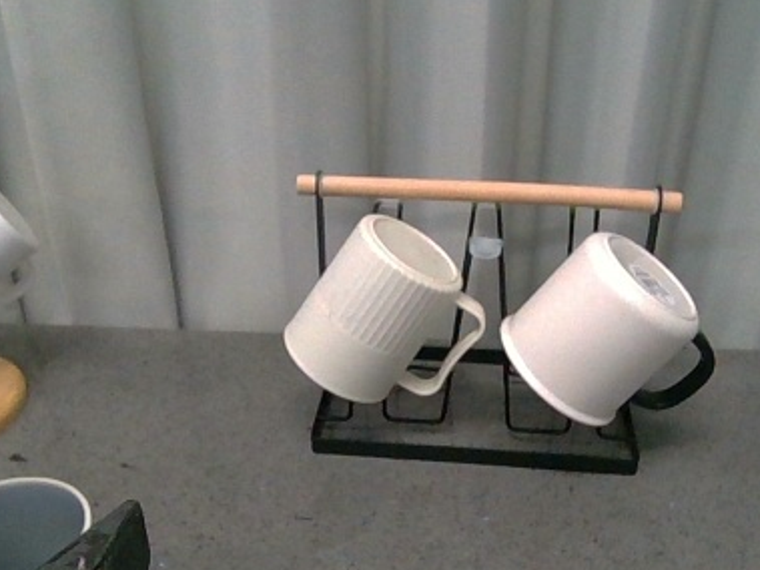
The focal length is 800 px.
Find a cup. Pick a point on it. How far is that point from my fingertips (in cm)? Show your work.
Where the fingertips would meet: pixel (457, 522), depth ≈ 10.0 cm
Cup: pixel (390, 288), depth ≈ 47.1 cm
Ahead = object depth - fingertip depth = 47.1 - 10.0 = 37.1 cm
Right of the fingertips ≈ -1.0 cm
Down from the fingertips ≈ -5.5 cm
Distance = sqrt(ahead^2 + right^2 + down^2) = sqrt(37.1^2 + (-1.0)^2 + (-5.5)^2) = 37.5 cm
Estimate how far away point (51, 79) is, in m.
0.585
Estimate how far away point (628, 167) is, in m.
0.618
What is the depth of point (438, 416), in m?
0.591
